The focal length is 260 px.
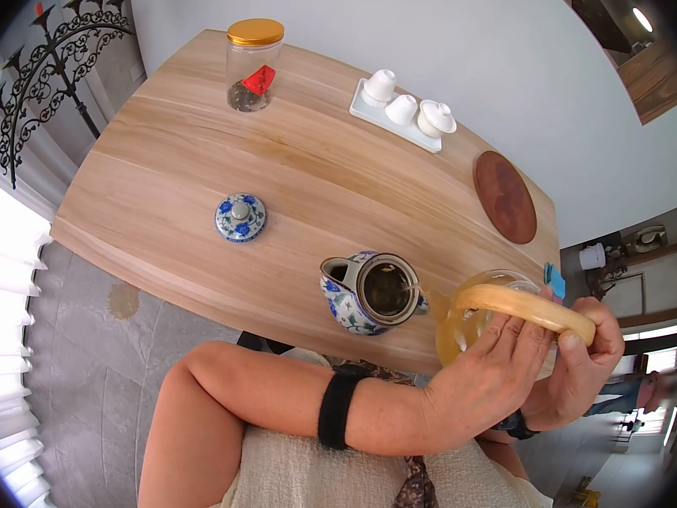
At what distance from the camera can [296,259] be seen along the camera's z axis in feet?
1.173

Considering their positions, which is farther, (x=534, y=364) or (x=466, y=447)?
(x=466, y=447)

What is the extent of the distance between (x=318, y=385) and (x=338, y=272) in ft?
0.457

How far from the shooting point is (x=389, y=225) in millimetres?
420

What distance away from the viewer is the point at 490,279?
0.237 meters

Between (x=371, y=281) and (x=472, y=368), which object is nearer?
(x=472, y=368)

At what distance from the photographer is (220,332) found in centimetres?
91.3

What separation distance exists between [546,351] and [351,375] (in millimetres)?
162

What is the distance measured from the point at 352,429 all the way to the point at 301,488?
6.0 centimetres

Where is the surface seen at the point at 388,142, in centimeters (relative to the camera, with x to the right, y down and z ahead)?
(9.6, -21.4, 46.3)

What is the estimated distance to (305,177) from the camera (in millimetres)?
392

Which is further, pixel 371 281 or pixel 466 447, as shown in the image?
pixel 371 281

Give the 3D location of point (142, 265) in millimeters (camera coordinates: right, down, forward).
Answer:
(-268, 16, 281)

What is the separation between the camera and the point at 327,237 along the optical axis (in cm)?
38.1

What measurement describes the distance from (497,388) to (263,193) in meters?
0.366

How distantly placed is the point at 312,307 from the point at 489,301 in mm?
242

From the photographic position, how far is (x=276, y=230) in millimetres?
359

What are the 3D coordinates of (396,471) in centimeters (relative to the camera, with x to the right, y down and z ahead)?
(4.9, 18.0, 15.4)

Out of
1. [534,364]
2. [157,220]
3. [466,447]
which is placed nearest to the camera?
[534,364]

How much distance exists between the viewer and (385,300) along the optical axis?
1.028 ft

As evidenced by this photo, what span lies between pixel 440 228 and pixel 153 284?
477mm

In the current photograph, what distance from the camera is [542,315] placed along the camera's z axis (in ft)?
0.434

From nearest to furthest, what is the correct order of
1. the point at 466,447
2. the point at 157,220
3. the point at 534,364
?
1. the point at 534,364
2. the point at 466,447
3. the point at 157,220
